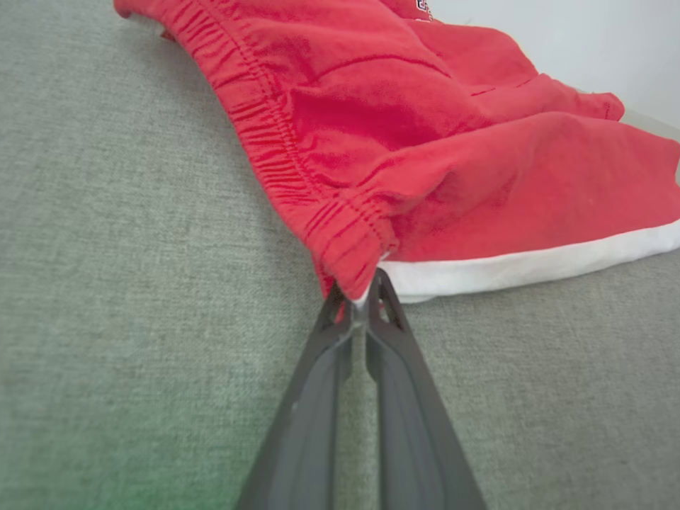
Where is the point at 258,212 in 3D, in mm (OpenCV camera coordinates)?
(-28, -14, 119)

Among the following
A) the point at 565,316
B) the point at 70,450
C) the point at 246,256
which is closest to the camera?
the point at 70,450

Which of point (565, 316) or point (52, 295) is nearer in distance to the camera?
point (52, 295)

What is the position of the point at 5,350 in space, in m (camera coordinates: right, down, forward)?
(-0.080, 0.023, 0.082)

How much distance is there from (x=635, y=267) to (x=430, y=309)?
123 millimetres

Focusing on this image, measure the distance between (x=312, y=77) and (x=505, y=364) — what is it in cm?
12.1

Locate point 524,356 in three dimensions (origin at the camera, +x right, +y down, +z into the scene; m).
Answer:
(0.064, 0.036, 0.120)

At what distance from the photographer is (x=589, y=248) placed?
0.152 metres

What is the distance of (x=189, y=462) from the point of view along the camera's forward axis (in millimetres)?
82

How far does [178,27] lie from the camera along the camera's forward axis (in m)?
0.128

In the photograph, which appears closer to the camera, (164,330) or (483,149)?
(164,330)

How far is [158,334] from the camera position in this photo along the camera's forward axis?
0.093 meters

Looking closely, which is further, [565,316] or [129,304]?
[565,316]

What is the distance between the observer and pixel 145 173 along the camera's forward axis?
0.116 m

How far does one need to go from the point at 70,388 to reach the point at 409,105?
13.1cm

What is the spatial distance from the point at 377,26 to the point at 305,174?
0.074 meters

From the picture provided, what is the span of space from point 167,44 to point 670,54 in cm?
80.7

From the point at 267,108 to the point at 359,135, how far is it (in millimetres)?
34

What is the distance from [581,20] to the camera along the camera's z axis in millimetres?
501

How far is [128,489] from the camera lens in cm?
7.7

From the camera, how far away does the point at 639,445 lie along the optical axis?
11.6 cm

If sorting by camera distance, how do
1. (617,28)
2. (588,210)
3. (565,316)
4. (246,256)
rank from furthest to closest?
(617,28)
(588,210)
(565,316)
(246,256)

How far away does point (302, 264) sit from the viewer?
0.113 m
